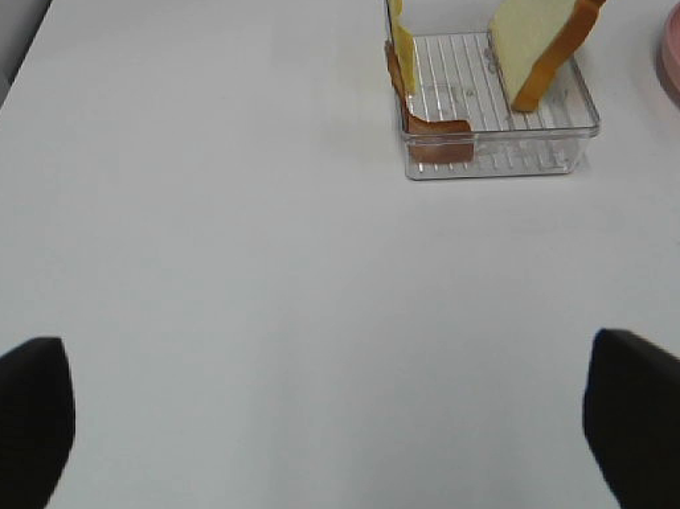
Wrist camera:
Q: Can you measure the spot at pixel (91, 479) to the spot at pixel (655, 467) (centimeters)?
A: Approximately 32.1 cm
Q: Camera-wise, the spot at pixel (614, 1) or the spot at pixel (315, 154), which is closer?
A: The spot at pixel (315, 154)
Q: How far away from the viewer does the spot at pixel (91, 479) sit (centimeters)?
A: Approximately 35.6 cm
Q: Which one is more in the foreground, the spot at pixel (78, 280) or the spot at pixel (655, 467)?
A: The spot at pixel (655, 467)
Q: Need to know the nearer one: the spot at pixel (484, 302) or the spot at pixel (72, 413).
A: The spot at pixel (72, 413)
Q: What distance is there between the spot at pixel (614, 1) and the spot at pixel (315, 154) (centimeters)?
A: Approximately 33.5 cm
